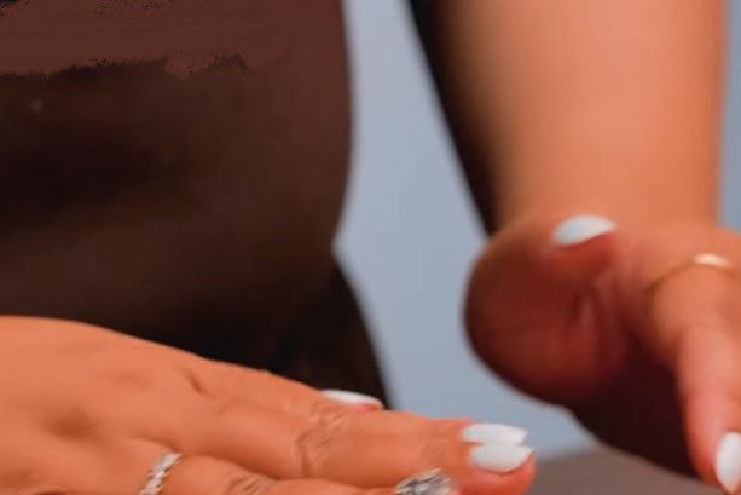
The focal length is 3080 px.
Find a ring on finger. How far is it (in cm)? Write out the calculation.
Position in the image: (696, 262)
Endpoints: (649, 285), (730, 259)
Apparent size = √((730 - 649)² + (285 - 259)²) = 85 px
Actual size ≈ 2.1 cm
Depth = focal length × actual size / apparent size = 3080 × 2.1 / 85 = 76.1 cm
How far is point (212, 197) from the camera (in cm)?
79.4
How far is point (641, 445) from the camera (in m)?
0.793
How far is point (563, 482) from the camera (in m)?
0.865
